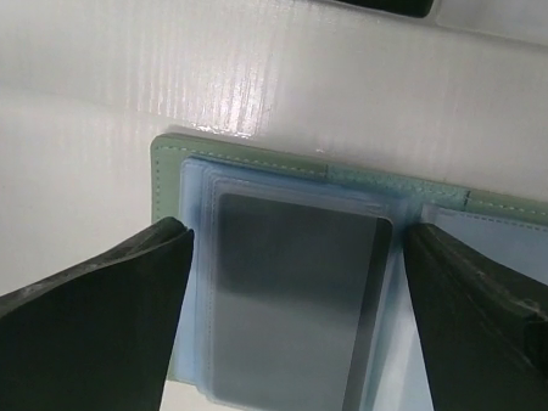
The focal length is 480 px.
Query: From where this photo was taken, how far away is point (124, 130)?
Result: about 0.159 metres
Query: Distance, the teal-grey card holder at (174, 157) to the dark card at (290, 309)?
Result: about 0.063 metres
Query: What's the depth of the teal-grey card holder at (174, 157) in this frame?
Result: about 0.158 metres
